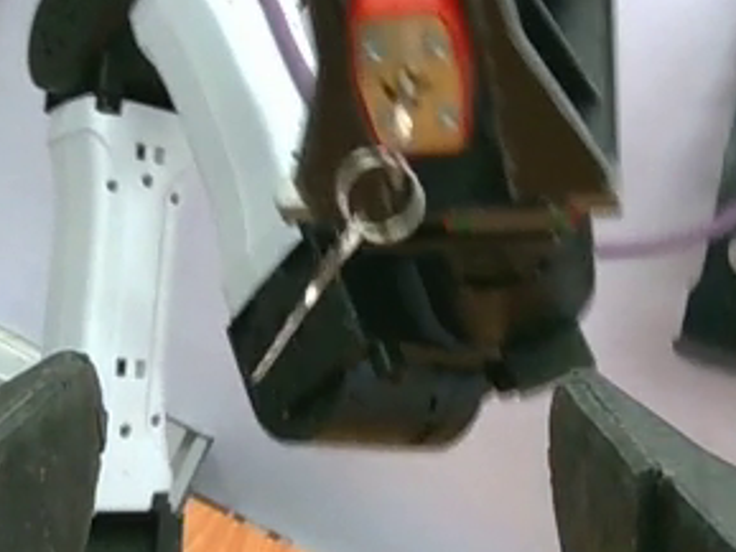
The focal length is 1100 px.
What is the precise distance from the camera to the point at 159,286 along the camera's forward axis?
1.753 ft

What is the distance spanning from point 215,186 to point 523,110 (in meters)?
0.255

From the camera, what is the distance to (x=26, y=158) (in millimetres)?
783

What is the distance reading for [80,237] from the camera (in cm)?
52.5

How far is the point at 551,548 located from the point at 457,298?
1.890ft

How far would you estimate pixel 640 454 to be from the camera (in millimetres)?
106

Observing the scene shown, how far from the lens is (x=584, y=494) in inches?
4.88

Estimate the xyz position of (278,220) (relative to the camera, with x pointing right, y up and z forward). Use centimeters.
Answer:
(-3.3, 2.1, 40.3)

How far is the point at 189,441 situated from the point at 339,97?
68.4cm

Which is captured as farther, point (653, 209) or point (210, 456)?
point (210, 456)

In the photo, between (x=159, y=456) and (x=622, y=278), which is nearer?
(x=159, y=456)

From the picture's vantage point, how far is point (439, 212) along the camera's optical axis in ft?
0.788

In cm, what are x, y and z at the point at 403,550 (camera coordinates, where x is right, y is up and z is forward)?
(2.8, -21.7, 87.1)

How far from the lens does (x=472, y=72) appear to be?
197 mm

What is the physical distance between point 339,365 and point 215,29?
0.586 feet

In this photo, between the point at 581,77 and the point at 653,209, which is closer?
the point at 581,77

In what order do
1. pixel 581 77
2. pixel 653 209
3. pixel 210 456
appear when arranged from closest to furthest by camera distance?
pixel 581 77, pixel 653 209, pixel 210 456

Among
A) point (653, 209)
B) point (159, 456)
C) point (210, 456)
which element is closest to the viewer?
point (159, 456)

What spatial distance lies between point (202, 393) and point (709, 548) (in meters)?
0.785

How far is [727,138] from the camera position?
0.683m

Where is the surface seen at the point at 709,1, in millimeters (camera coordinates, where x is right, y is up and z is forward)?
(223, 179, 708)

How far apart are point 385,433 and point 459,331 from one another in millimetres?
48

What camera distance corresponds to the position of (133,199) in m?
0.527
